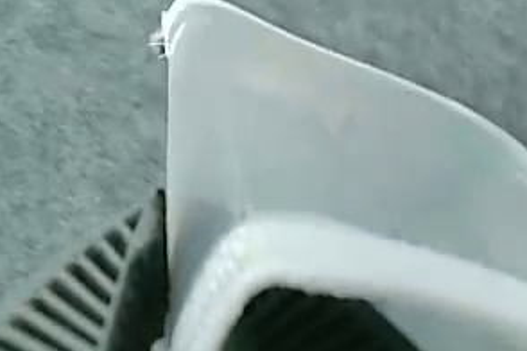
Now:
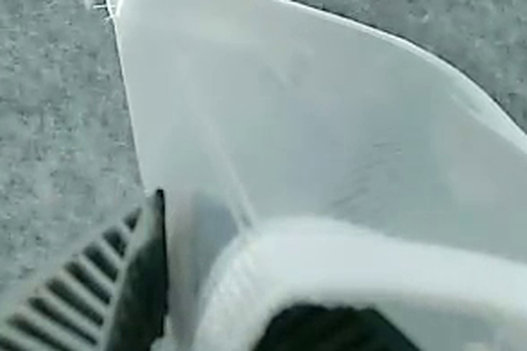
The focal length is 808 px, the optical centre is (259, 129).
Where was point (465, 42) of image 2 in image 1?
out of view
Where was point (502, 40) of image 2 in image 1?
out of view
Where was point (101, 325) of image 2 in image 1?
on the gripper
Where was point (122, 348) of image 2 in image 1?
on the gripper
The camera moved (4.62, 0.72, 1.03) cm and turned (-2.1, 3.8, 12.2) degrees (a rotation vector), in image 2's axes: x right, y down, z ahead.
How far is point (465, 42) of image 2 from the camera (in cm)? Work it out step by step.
In image 1: out of view, so can't triangulate
Depth by eye ≈ 34.5 cm
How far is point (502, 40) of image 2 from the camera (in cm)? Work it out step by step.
In image 1: out of view, so can't triangulate
Depth by eye ≈ 34.9 cm
